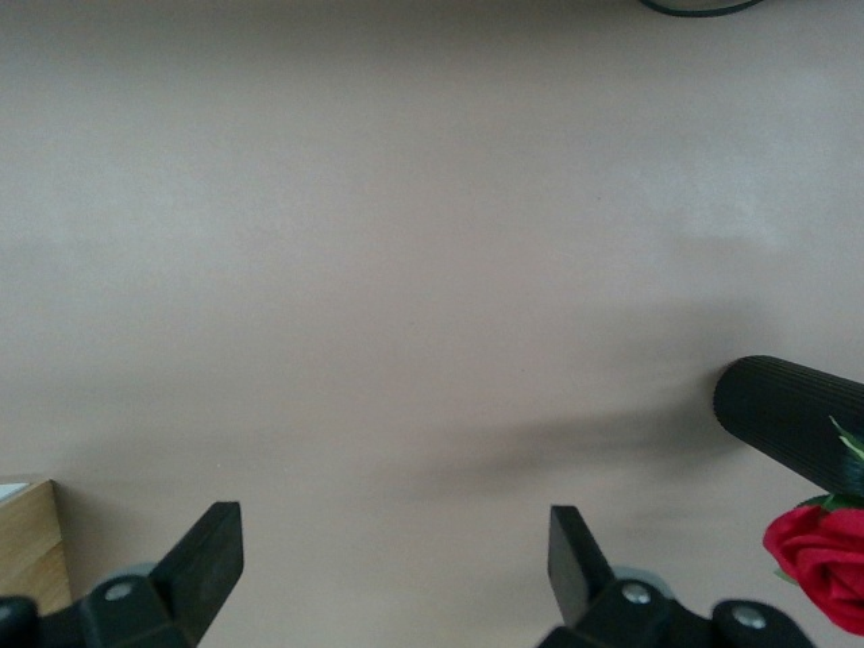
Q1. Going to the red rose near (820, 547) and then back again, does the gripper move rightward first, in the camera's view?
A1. Yes

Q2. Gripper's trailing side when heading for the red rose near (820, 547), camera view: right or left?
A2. Left

